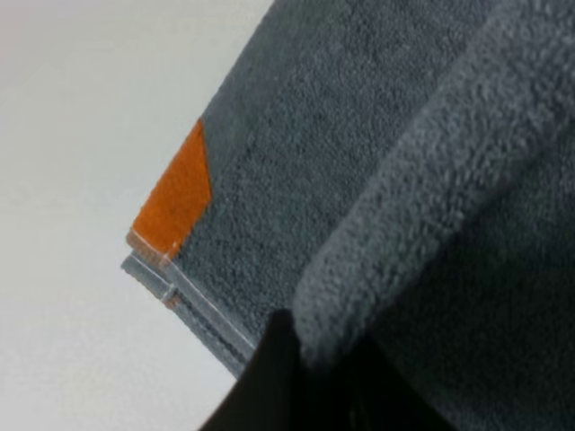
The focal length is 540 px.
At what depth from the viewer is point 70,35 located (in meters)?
0.200

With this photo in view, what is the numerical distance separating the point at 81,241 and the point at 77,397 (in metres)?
0.059

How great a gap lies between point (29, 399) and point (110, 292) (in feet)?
0.191

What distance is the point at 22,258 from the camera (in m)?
0.213

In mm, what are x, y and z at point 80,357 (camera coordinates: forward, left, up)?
(208, 78, -54)

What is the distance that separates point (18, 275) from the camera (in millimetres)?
214

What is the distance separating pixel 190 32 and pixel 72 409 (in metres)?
0.146

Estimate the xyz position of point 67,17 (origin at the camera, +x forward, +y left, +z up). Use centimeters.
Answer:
(20.0, 7.9, 7.1)

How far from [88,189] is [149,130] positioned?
0.033 m

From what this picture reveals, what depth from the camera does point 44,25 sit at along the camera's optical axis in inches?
7.99

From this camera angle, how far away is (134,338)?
0.200m

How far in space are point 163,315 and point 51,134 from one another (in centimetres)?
7.9

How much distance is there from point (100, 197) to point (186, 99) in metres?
0.049

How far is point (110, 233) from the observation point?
200mm

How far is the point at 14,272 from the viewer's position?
214 millimetres

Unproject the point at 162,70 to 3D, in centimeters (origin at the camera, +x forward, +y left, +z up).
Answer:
(19.0, 4.3, 5.0)

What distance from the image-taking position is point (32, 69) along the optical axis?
206 mm

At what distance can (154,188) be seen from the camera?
0.187 meters
